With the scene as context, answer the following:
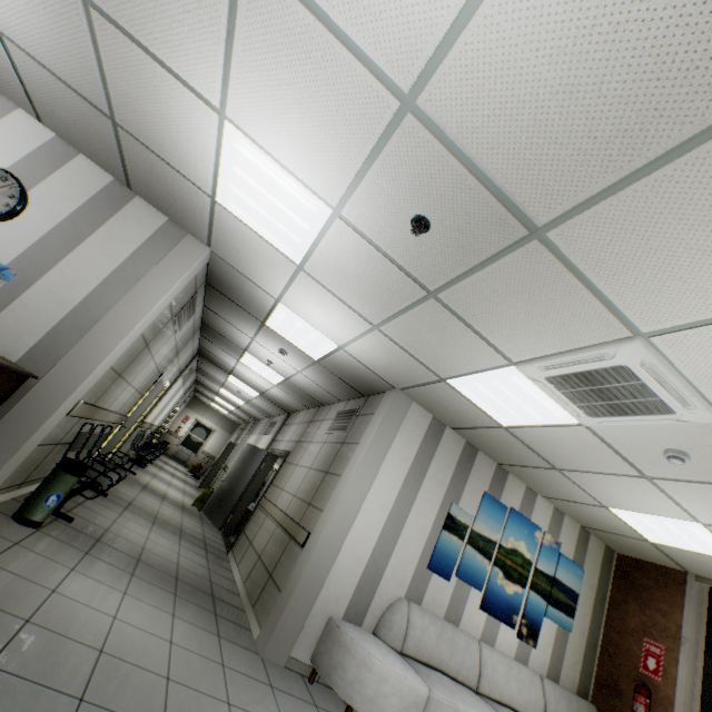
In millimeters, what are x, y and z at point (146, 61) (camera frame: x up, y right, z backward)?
(1995, -1422, -2414)

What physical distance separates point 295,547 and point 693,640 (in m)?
5.57

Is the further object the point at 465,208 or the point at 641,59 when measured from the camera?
the point at 465,208

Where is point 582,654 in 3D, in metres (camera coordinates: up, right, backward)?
(-4.51, 3.42, -5.37)

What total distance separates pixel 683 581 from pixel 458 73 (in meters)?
7.27

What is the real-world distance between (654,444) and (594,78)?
305 centimetres

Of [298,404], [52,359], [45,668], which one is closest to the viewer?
[45,668]

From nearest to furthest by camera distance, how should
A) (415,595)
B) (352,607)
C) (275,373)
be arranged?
(352,607)
(415,595)
(275,373)

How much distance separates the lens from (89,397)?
399cm

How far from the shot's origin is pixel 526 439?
14.0 feet

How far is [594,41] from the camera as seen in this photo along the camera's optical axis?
1.32m

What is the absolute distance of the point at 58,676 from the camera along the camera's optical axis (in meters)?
2.02

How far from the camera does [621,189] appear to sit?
5.51 feet

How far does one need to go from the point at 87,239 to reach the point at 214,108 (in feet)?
7.51

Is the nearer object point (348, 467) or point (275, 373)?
point (348, 467)

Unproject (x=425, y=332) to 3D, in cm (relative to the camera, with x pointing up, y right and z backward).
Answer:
(23, 67, -344)

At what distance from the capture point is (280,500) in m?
6.18

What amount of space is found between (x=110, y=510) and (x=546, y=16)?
6918 mm

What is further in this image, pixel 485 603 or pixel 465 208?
pixel 485 603

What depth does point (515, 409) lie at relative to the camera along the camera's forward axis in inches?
150

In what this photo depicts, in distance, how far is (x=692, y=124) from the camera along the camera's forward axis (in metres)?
1.38

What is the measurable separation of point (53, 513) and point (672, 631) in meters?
8.20

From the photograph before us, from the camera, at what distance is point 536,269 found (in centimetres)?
225
